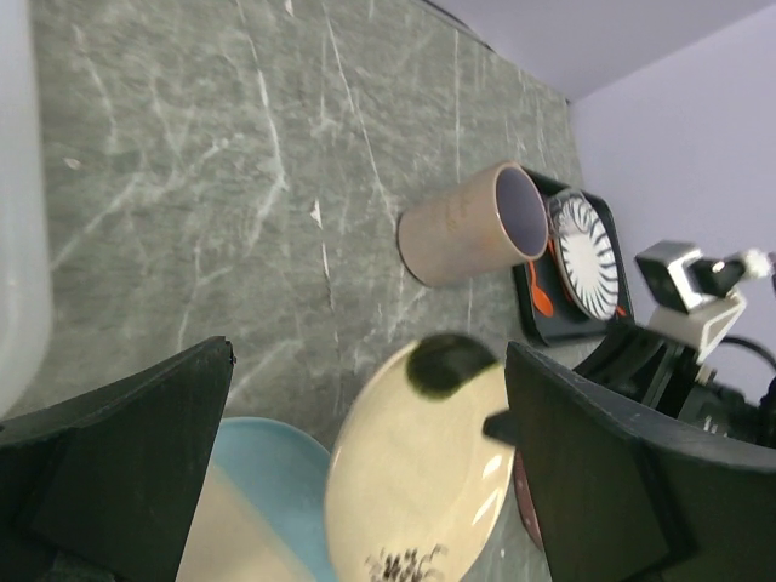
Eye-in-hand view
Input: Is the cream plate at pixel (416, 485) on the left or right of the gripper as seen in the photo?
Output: right
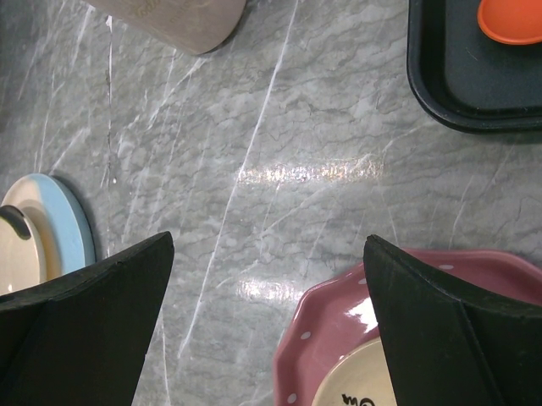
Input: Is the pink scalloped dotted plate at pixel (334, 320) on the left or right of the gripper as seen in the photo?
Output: right
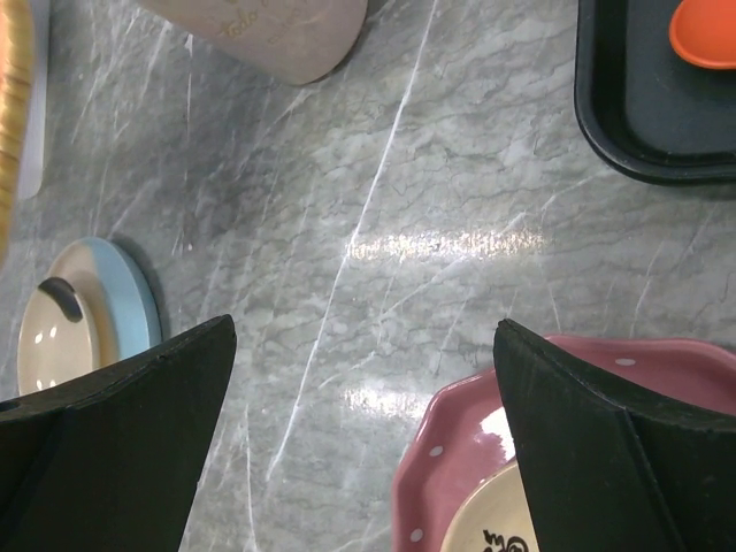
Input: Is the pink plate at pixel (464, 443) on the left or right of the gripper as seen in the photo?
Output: right
